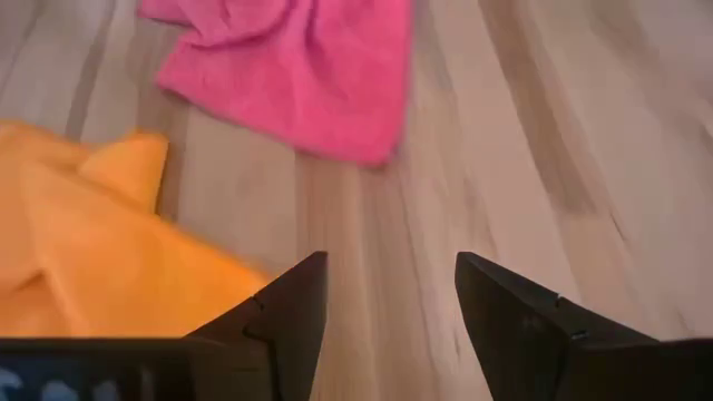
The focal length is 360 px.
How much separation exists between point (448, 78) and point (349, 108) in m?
0.09

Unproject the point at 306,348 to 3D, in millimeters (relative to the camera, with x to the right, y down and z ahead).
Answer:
(-11, 32, 80)

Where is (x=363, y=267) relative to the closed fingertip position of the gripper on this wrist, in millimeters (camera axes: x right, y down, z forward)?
(-7, 24, 127)

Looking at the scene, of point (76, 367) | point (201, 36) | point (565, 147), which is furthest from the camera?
point (201, 36)

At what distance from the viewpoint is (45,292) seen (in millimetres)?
229

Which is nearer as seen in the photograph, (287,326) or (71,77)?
(287,326)

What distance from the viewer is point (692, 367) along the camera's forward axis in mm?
39

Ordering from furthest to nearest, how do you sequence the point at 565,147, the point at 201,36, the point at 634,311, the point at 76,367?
the point at 201,36 → the point at 565,147 → the point at 634,311 → the point at 76,367

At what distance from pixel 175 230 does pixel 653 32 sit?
0.41 metres

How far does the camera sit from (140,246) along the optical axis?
0.23 meters

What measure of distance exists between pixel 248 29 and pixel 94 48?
0.16 metres

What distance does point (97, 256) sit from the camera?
0.730 ft

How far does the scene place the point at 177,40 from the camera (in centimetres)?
33.3

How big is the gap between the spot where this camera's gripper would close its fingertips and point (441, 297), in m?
0.13

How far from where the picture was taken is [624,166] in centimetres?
25.6

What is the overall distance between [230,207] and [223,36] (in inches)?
6.11

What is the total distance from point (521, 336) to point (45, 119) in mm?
387

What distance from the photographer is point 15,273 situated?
0.23 m

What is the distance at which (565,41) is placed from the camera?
1.011 ft

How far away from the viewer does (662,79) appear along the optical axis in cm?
28.6

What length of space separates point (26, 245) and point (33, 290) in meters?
0.03

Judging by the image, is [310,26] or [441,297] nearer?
[441,297]

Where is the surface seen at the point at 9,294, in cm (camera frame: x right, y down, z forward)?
(-22.0, 5.8, 22.6)

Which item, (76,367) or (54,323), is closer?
(76,367)

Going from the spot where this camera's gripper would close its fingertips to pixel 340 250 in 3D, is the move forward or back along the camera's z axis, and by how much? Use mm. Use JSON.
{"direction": "forward", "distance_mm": 132}

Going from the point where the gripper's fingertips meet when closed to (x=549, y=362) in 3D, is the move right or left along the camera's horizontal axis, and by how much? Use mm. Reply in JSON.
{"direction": "right", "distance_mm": 23}

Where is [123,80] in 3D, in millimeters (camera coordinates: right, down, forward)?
(-207, -107, 315)
